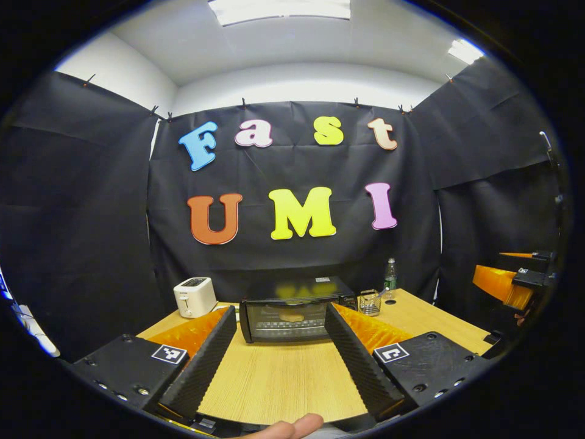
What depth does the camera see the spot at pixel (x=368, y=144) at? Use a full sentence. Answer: Relative to the camera, the spot at pixel (x=368, y=144) sits at a depth of 40.3 inches.
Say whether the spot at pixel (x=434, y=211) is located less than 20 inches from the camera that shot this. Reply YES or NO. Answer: NO.
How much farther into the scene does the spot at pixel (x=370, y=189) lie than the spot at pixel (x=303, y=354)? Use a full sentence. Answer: Taking the spot at pixel (x=303, y=354) as the reference, the spot at pixel (x=370, y=189) is farther away by 22.6 inches.
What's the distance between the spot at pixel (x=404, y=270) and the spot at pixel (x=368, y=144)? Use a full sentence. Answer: The real-world distance between the spot at pixel (x=404, y=270) and the spot at pixel (x=368, y=144) is approximately 33.2 inches.
